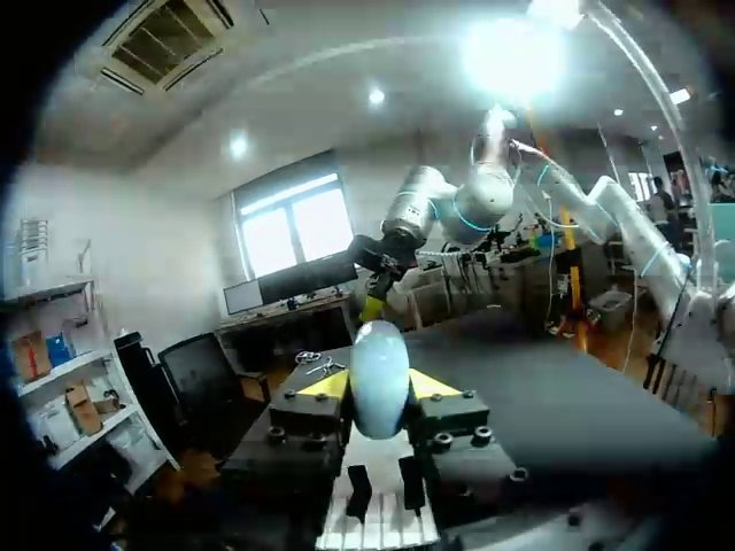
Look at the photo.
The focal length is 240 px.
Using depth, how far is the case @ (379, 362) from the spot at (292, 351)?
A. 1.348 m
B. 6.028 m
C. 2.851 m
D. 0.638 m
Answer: C.
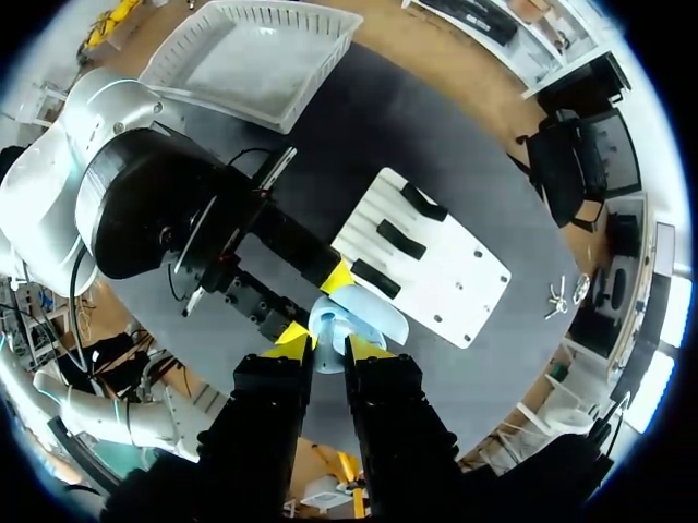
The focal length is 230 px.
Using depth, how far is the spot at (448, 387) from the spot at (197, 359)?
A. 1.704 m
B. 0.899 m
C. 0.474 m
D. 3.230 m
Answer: C.
